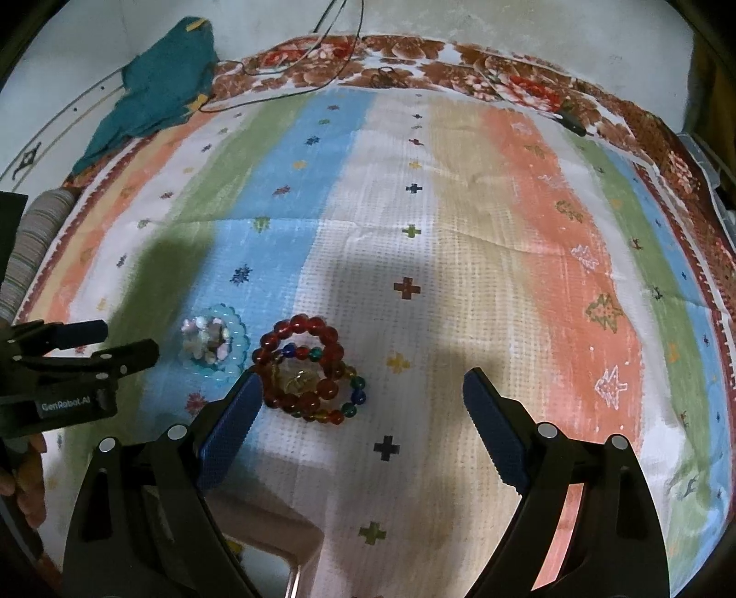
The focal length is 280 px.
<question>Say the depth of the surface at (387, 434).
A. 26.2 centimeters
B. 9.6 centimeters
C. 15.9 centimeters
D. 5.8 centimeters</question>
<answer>C</answer>
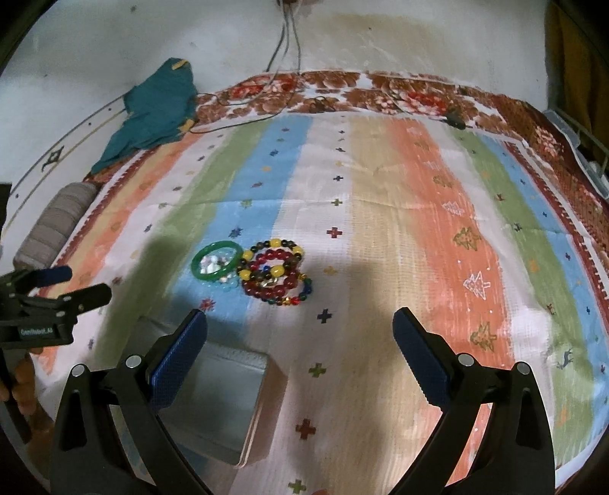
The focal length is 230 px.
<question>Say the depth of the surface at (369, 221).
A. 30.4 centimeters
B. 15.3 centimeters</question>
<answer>A</answer>
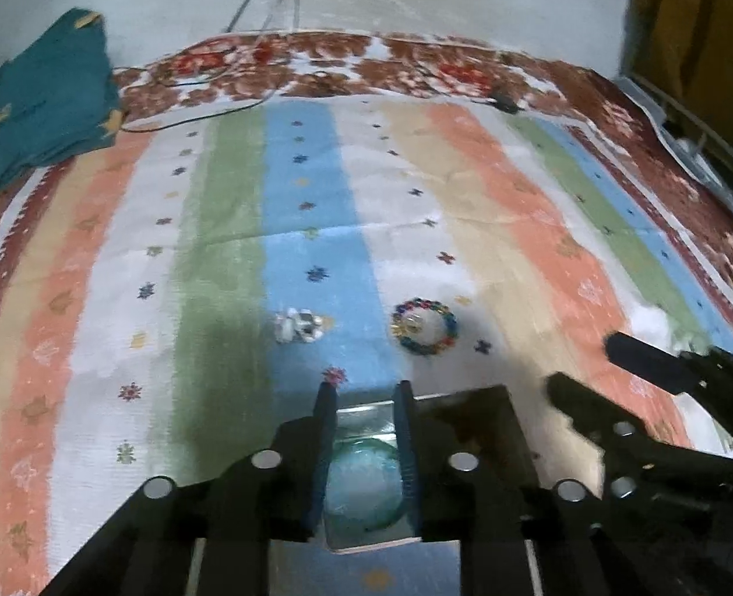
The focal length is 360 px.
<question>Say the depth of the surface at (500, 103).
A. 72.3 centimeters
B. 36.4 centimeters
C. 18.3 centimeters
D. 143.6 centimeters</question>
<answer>A</answer>
